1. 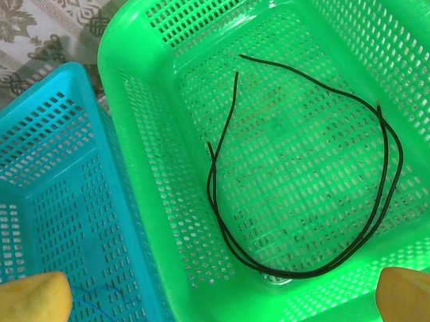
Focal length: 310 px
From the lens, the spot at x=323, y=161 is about 30.4cm away.
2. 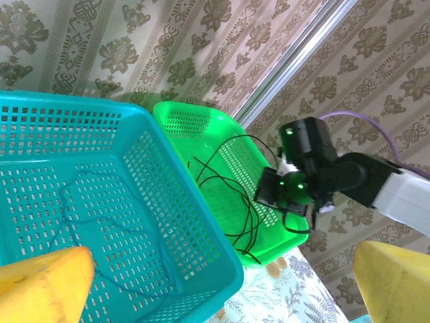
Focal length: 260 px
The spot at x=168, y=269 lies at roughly 40.9cm from the camera.
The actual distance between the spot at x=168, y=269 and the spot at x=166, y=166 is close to 16.4cm.
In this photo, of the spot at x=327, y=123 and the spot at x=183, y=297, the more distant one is the spot at x=327, y=123.
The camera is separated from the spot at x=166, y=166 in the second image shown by 43.9cm.
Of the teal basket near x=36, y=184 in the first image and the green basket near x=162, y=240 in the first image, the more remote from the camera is the teal basket.
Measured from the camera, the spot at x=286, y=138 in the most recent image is 40.0cm away.
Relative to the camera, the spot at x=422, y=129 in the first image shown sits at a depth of 26.2cm.
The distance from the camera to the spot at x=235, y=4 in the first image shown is 37.4cm.
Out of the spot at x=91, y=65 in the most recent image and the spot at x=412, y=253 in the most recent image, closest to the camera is the spot at x=412, y=253 in the most recent image.
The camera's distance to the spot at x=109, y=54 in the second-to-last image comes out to 34.5cm.
